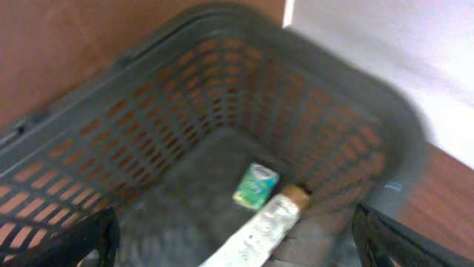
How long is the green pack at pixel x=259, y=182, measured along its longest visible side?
7.6 cm
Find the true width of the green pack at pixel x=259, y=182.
5.2 cm
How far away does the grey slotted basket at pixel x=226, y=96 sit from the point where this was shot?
41.5 cm
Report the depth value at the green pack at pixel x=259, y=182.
41.2 cm
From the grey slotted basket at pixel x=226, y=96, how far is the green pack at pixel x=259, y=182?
15.7 cm
